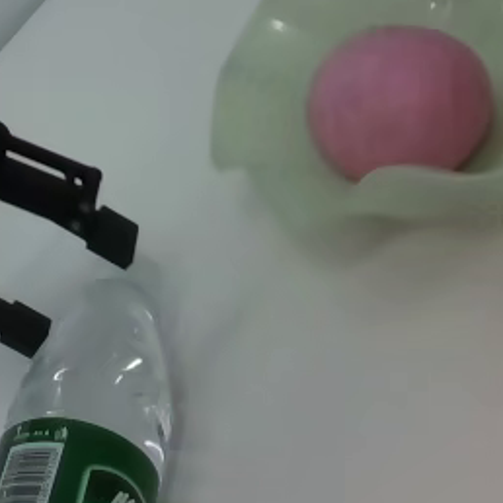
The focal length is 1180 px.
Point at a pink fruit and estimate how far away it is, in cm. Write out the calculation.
Pixel: (402, 100)
Edge pixels: (307, 111), (491, 89)
Size in pixels = √((491 − 307)² + (111 − 89)²) = 185 px
Actual size ≈ 6.5 cm
Depth = focal length × actual size ÷ size in pixels = 1180 × 6.5 ÷ 185 = 41.5 cm
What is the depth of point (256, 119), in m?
0.47
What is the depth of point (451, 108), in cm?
41.1
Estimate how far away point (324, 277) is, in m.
0.45
